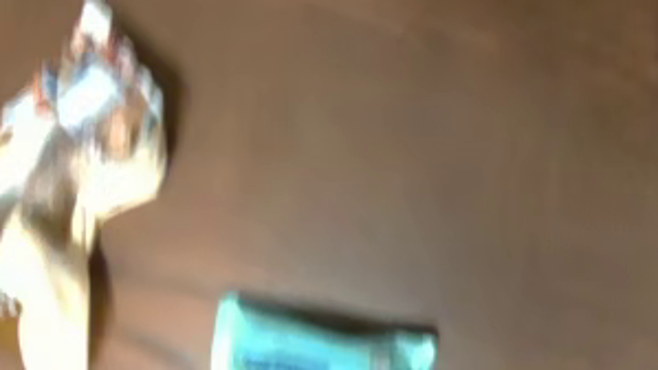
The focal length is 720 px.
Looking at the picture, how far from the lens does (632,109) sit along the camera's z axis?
0.430m

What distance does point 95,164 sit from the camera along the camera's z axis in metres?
0.416

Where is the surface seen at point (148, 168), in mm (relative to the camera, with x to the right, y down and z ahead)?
(-108, -10, 419)

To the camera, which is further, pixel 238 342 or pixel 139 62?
pixel 139 62

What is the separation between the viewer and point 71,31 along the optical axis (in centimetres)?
46.8

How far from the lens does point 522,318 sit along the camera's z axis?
1.410 feet

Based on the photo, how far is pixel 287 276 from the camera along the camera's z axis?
44.4cm

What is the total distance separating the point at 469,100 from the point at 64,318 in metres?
0.275

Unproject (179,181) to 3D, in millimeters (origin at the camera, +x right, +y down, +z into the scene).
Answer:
(-97, -2, 454)

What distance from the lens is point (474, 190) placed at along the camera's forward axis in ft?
1.432

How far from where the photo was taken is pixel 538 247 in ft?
1.414

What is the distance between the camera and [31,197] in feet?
1.375

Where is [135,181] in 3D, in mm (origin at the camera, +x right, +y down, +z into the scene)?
(-117, -2, 420)

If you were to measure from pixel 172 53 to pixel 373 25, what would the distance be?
131mm

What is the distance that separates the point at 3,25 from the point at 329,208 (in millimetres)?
258

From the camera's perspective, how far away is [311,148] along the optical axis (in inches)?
17.61

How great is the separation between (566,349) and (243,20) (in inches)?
10.98

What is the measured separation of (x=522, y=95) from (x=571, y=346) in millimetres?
149

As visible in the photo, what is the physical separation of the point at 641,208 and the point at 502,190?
7.7 cm
